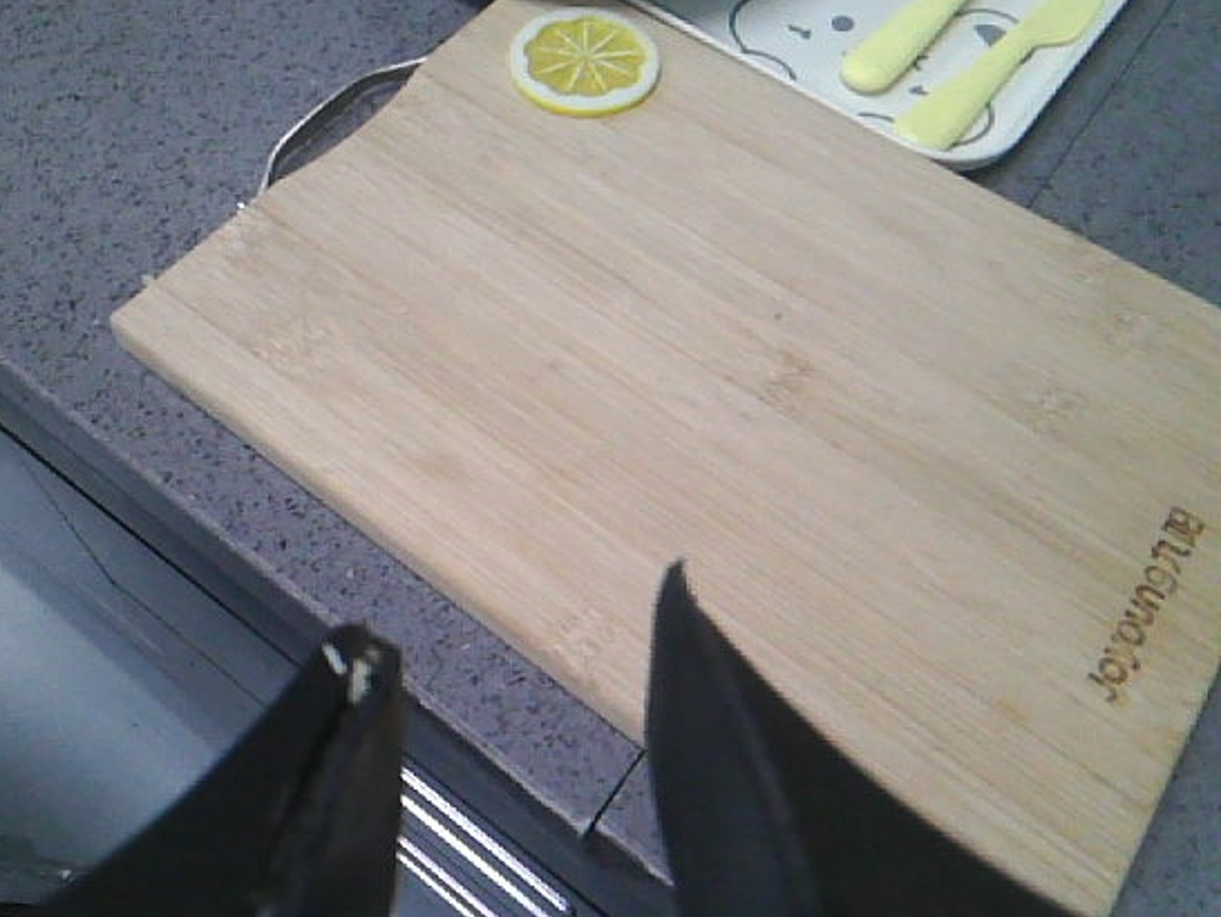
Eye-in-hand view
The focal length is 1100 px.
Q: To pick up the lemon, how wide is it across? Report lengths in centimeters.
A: 5.7cm
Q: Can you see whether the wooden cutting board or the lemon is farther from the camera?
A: The lemon
